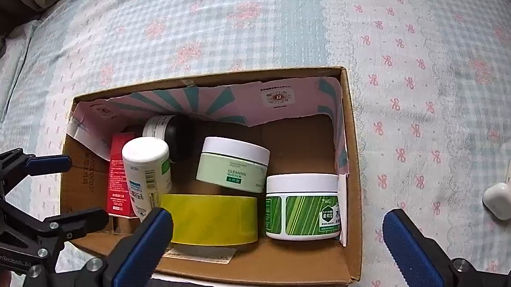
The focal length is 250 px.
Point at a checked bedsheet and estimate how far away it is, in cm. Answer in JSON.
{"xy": [276, 5], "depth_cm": 33.6}
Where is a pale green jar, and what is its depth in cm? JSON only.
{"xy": [233, 163], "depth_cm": 21.9}
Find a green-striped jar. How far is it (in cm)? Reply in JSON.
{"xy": [302, 206], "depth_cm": 19.8}
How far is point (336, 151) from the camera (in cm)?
24.5
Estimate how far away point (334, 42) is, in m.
0.306
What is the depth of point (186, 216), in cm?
19.0
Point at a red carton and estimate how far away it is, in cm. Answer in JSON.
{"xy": [118, 184], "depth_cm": 25.5}
